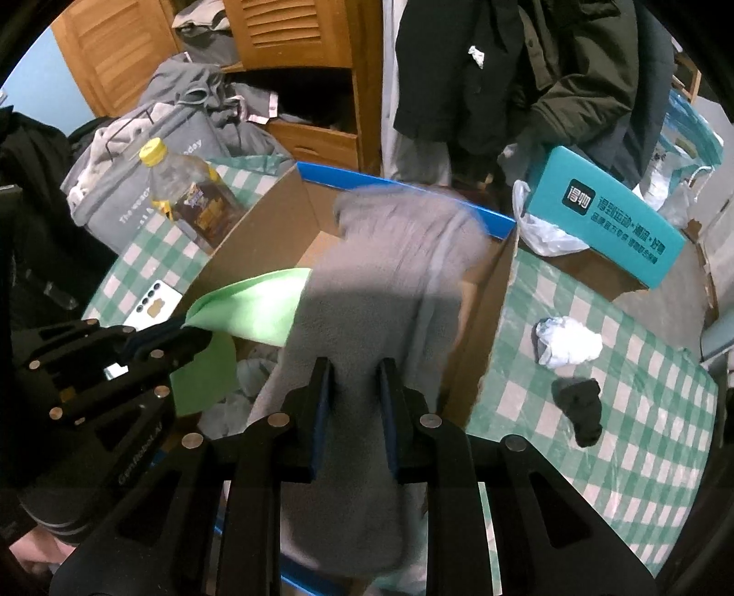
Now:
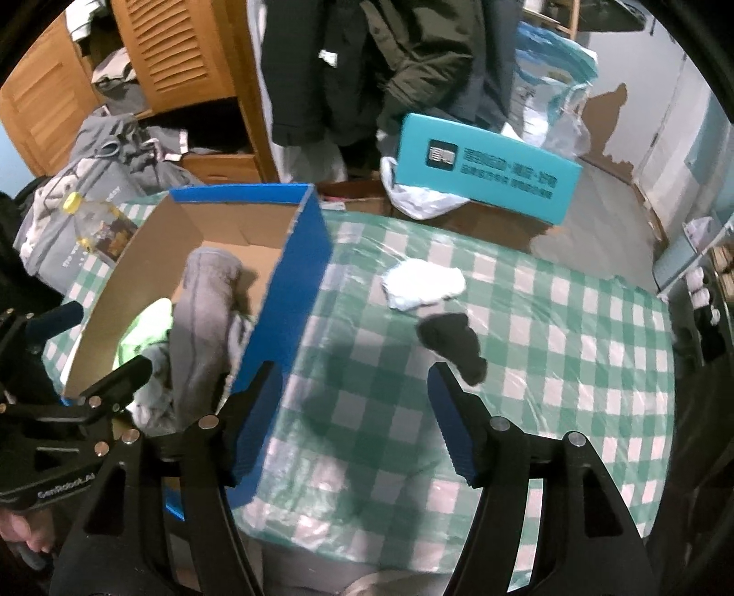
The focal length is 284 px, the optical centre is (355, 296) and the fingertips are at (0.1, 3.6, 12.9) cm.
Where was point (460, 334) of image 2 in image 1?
[591, 401]
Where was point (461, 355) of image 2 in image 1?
[587, 420]
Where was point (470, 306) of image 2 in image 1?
[594, 369]
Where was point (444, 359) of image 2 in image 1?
[566, 418]
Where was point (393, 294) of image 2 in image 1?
[552, 353]
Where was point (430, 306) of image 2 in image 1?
[568, 366]
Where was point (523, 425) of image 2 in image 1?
[603, 484]
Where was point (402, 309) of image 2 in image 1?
[550, 367]
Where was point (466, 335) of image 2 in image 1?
[595, 403]
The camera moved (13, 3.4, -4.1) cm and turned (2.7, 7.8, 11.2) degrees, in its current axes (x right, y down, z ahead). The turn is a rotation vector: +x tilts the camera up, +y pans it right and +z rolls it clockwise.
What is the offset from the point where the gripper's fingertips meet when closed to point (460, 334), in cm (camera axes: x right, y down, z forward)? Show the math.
Same point in image 1: (591, 401)
Lens distortion: too large to triangulate
Depth ≈ 27.5 cm
Right of the camera ≈ 10.8 cm
Down from the camera ≈ 3.9 cm
Offset = (right, down, depth) - fingertips = (10.8, 3.9, 27.5) - (0.1, 3.6, 12.9) = (10.7, 0.3, 14.6) cm
If I closed now, would that point be between the fingertips? no
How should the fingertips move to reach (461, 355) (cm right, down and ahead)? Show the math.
Same point in image 1: (587, 420)
Lens distortion: too large to triangulate
Depth ≈ 27.1 cm
Right of the camera ≈ 10.9 cm
Down from the camera ≈ 6.0 cm
Offset = (right, down, depth) - fingertips = (10.9, 6.0, 27.1) - (0.1, 3.6, 12.9) = (10.8, 2.4, 14.2) cm
If I closed now, would that point be between the fingertips? no
